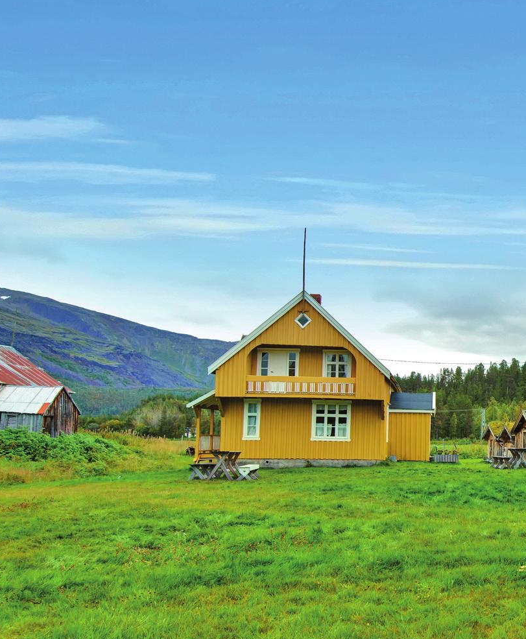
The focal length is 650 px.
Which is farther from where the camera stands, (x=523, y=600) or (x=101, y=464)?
(x=101, y=464)

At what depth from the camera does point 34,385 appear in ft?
177

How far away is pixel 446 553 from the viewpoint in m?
10.8

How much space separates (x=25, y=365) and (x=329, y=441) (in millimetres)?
37609

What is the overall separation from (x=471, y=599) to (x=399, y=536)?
3925mm

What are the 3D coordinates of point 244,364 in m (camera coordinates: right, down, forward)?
(-0.96, 2.30, 33.08)

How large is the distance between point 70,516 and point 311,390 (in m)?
18.5

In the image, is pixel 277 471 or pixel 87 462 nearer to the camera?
pixel 277 471

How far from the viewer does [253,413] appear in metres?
33.9

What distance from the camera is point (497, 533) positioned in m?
12.7

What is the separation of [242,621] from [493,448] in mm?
46483

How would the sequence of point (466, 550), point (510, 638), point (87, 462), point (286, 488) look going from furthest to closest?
point (87, 462) > point (286, 488) > point (466, 550) > point (510, 638)

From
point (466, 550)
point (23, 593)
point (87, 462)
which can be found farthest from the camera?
point (87, 462)

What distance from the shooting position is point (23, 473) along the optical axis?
29.0 m

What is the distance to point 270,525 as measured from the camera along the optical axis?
13.8 m

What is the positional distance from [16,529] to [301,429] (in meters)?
20.9

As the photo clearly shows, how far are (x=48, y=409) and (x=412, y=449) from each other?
86.4 feet

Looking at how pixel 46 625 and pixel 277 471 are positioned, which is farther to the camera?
pixel 277 471

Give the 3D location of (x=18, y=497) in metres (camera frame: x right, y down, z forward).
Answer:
(-7.84, 5.73, 20.85)

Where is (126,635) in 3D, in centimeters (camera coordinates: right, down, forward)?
(-155, 360, 739)

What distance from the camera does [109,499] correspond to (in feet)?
62.6

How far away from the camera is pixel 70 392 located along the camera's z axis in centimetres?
5363

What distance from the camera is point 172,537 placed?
1277 centimetres
